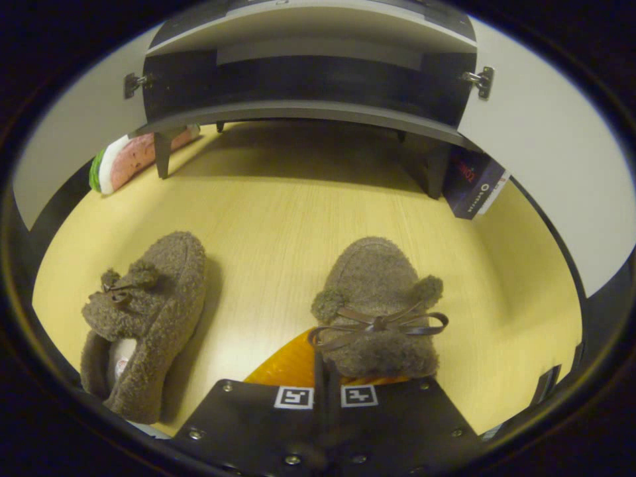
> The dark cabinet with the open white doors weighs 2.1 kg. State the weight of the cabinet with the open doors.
2.1 kg
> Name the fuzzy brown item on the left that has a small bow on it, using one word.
Shoe
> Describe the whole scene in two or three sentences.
Two fuzzy brown shoes with bows lie on a pale yellow wood-look surface, one on the left and one at the gripper. Behind them stands a dark cabinet on short legs with its white doors open. A watermelon-patterned object sits at the back left, and a dark box is at the back right.
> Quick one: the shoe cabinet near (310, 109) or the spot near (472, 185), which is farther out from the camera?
spot near (472, 185)
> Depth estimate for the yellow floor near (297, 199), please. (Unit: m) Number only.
0.281
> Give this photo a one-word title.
Footwear
